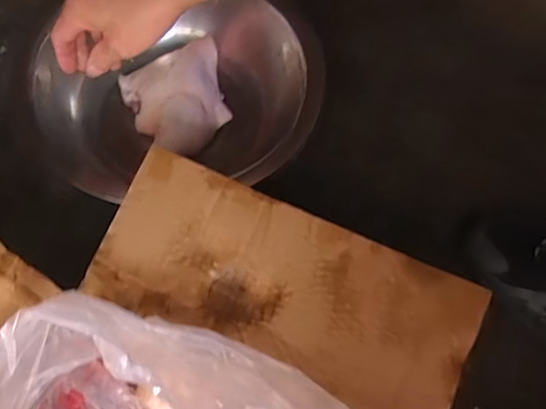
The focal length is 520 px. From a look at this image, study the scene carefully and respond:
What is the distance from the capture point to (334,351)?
434mm

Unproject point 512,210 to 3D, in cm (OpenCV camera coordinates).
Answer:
(26.9, 0.4, 65.8)

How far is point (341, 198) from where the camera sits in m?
0.645

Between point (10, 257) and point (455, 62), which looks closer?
point (10, 257)

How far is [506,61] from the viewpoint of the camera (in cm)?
77.3

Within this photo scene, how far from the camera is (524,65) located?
750 millimetres

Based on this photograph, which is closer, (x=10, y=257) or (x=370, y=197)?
(x=10, y=257)

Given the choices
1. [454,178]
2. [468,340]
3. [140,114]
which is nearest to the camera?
[468,340]

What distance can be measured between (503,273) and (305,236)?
250 millimetres

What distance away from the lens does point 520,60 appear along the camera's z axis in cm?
76.2

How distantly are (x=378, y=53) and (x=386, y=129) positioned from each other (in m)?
0.108

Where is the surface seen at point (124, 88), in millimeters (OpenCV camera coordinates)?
(-186, -145, 627)

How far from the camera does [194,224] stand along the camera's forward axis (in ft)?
1.479

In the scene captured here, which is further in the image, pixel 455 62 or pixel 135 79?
pixel 455 62

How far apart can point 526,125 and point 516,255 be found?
8.35 inches

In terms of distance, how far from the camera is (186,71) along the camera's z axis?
0.617 meters

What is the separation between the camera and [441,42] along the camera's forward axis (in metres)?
0.776

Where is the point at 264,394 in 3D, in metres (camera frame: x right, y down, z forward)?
(-0.008, 0.130, 0.372)

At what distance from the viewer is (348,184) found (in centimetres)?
66.3

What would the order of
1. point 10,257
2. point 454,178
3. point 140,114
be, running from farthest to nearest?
point 454,178
point 140,114
point 10,257

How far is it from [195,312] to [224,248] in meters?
0.059

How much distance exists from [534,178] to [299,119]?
1.032 ft

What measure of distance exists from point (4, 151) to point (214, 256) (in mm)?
318
